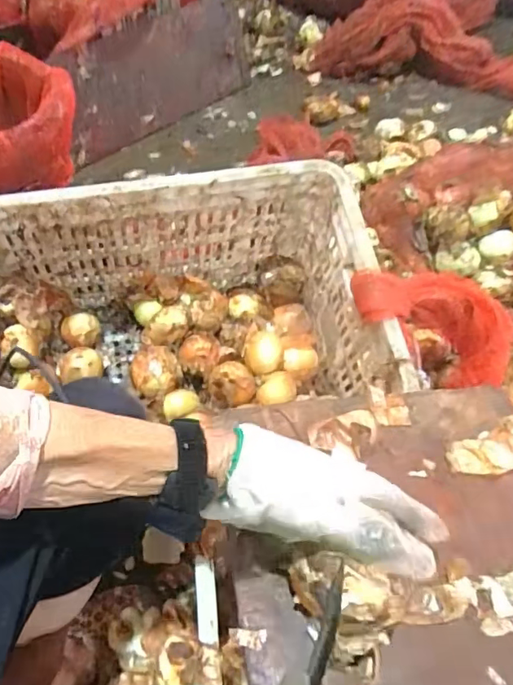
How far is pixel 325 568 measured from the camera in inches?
13.92

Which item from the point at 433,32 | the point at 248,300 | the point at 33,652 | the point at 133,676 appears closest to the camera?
the point at 33,652

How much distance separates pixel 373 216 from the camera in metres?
1.035

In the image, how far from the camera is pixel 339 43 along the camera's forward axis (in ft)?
5.155

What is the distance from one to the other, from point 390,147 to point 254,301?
0.683 m

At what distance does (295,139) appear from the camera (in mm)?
1229

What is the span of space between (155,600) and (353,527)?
1.327 feet

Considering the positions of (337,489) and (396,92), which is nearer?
(337,489)

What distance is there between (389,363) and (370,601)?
316mm

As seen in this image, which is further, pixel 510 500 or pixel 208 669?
pixel 510 500

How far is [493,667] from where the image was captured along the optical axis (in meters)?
0.388

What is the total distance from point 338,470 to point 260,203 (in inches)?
18.42

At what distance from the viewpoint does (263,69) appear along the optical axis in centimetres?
164.9

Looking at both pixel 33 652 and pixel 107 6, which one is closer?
pixel 33 652

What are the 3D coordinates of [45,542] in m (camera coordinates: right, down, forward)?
(-0.156, 0.148, 0.348)

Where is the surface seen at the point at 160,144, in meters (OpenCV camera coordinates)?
(-0.274, -0.533, 1.420)

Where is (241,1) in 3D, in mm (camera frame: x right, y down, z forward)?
(-75, -1211, 1949)

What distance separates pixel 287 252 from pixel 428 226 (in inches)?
11.84

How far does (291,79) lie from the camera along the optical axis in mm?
1677

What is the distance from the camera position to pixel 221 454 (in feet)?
1.105

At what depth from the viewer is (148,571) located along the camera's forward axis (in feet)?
2.220

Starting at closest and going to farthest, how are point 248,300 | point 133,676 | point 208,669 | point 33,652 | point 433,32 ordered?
point 208,669 < point 33,652 < point 133,676 < point 248,300 < point 433,32

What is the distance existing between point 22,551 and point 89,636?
0.301m
